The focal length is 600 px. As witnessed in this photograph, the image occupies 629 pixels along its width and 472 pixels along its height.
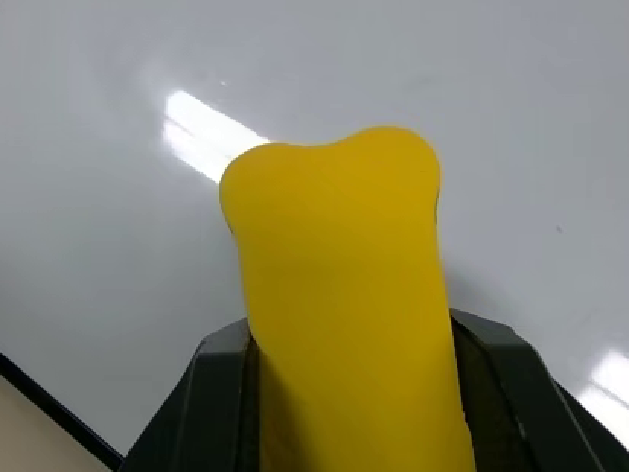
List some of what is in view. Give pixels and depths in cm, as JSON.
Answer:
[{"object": "eraser", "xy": [348, 335], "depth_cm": 8.4}]

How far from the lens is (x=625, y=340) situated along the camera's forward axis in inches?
5.34

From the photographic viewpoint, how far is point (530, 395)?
7.1 cm

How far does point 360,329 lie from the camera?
8.4 centimetres

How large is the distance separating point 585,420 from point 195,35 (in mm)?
145

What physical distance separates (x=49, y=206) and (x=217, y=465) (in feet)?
0.419

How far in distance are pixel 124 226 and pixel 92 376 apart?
1.62 inches

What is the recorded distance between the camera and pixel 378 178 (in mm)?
95

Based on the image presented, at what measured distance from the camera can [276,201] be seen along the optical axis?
0.310 feet

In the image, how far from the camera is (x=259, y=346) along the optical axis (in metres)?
0.085

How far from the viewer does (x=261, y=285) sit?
8.8 centimetres

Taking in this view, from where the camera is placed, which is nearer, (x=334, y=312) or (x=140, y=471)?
(x=140, y=471)

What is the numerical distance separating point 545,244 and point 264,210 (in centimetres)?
8.0

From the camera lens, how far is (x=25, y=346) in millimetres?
158

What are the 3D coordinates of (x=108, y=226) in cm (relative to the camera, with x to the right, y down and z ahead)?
(-5.6, -0.3, 16.2)

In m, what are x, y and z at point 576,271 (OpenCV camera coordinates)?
(0.061, 0.009, 0.141)

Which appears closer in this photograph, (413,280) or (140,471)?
(140,471)
